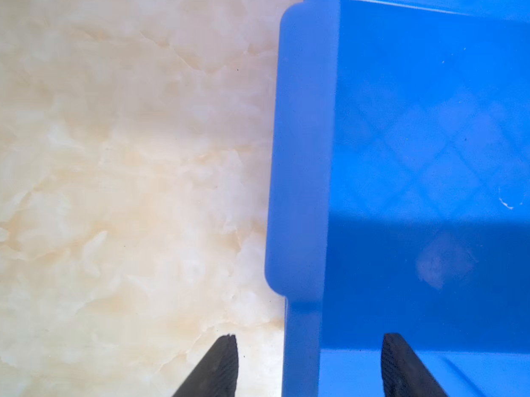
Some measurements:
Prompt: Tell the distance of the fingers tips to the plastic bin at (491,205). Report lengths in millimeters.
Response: roughly 172 mm

